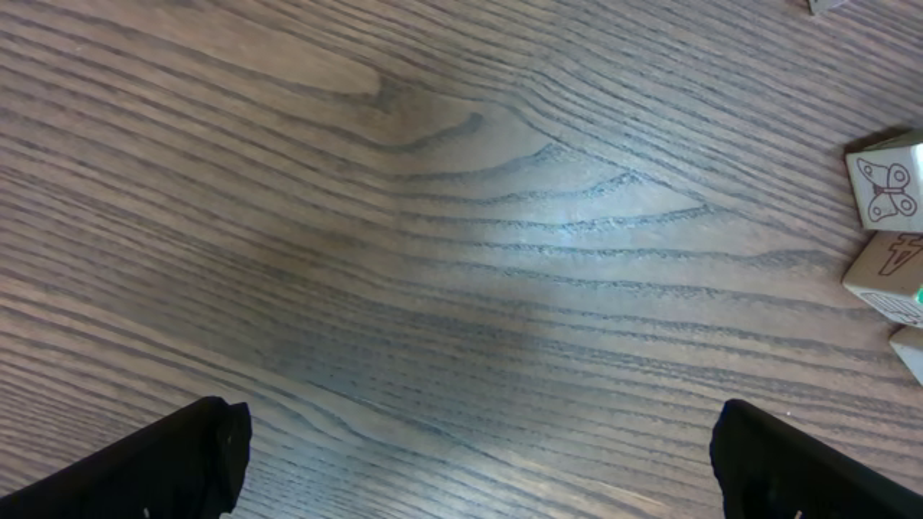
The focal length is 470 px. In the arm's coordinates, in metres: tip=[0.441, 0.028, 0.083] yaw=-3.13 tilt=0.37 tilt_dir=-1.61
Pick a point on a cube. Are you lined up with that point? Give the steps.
Cube: at (886, 166)
Going straight down, the gripper lands at: (455, 327)
Error right in the picture ≈ 0.150 m
Error up in the picture ≈ 0.063 m
Picture right, in the arm's axes = (cos(yaw), sin(yaw)) = (cos(-3.13), sin(-3.13)) = (-1.000, -0.012)
Picture up, in the arm's axes = (-sin(yaw), cos(yaw)) = (0.012, -1.000)
Move = error right · picture right + error up · picture up = 0.150 · (-1.000, -0.012) + 0.063 · (0.012, -1.000) = (-0.149, -0.065) m
Goal = tip + move = (0.441, 0.028) + (-0.149, -0.065) = (0.292, -0.037) m
Distance to move = √((-0.149)² + (-0.065)²) = 0.163 m
Lined up (within 0.02 m)? 0.163 ≥ 0.02, so no
